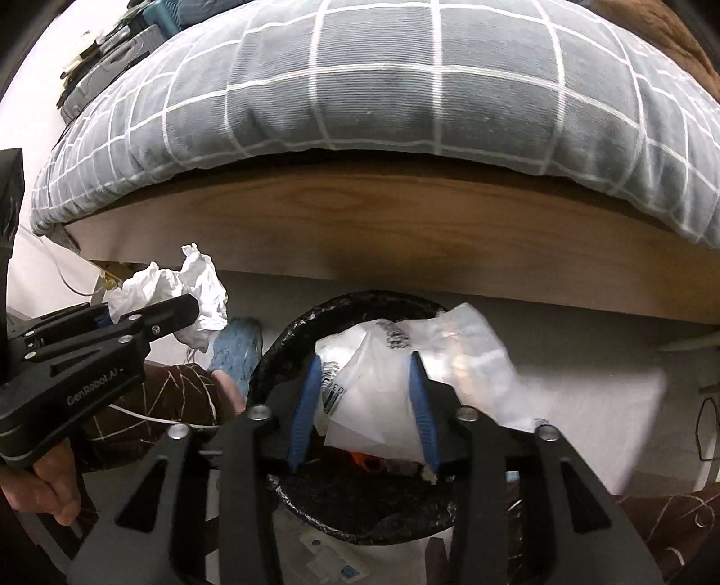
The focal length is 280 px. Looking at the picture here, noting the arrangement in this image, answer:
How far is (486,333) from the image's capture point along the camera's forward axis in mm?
153

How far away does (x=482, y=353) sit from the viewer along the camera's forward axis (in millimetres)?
140

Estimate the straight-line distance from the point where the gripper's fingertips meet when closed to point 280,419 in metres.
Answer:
0.061

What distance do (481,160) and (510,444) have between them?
11.1 centimetres

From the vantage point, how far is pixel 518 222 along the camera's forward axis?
15.7 centimetres

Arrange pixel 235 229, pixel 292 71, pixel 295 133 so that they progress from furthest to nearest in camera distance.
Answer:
pixel 235 229
pixel 295 133
pixel 292 71

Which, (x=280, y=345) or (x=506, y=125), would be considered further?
(x=280, y=345)

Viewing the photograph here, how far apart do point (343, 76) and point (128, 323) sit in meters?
0.138

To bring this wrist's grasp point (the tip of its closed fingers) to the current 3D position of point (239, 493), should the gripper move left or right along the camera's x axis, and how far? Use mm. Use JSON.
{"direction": "left", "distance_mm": 29}

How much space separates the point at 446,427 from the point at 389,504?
269mm

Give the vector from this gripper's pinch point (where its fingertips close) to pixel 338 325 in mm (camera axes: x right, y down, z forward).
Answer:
(-34, 0, 184)

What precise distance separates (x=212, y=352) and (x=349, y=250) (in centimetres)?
52.0

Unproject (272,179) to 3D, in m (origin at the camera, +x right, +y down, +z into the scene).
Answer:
(-0.062, -0.074, 0.164)

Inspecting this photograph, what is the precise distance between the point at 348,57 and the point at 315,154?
0.078 meters

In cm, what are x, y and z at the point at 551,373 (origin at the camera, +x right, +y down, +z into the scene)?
(36.4, 15.8, 44.1)

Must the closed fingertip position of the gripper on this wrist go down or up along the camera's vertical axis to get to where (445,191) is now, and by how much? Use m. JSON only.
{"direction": "up", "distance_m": 0.096}

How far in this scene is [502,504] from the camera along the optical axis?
4.1 cm

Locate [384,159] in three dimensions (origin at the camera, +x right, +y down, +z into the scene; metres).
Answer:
(0.010, -0.076, 0.144)

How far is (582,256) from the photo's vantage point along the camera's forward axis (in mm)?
168

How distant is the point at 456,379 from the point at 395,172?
11.6cm

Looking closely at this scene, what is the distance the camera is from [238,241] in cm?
25.6

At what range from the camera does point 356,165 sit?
0.148 metres

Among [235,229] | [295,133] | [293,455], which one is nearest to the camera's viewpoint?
[293,455]

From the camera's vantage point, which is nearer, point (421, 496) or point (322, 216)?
point (322, 216)

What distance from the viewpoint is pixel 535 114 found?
0.243 feet

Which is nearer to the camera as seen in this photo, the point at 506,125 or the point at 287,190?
the point at 506,125

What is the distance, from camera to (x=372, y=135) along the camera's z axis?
0.337 ft
